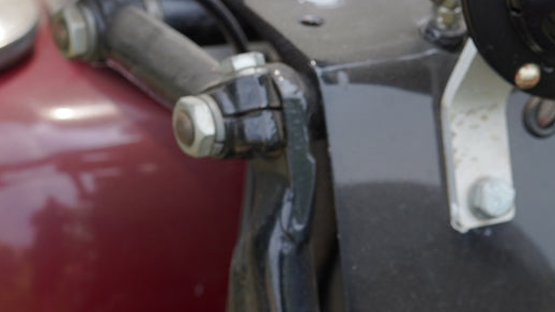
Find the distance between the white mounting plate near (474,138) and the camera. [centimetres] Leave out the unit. 82.0
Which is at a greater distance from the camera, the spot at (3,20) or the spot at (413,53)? spot at (3,20)
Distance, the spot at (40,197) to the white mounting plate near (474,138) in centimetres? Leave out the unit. 20.6
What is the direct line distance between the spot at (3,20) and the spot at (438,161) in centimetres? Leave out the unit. 24.0
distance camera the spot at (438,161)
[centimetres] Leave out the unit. 81.8
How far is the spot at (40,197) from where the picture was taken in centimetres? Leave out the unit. 91.8
